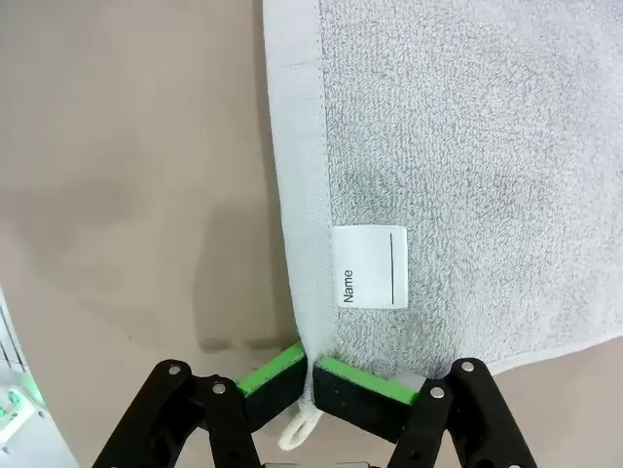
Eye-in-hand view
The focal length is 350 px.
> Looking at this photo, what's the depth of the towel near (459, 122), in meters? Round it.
~0.11 meters.
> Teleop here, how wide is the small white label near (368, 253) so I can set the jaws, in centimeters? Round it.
~3 centimeters.
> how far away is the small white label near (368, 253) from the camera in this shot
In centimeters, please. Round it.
~13 centimeters.
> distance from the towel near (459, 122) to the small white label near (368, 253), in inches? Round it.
~2 inches.
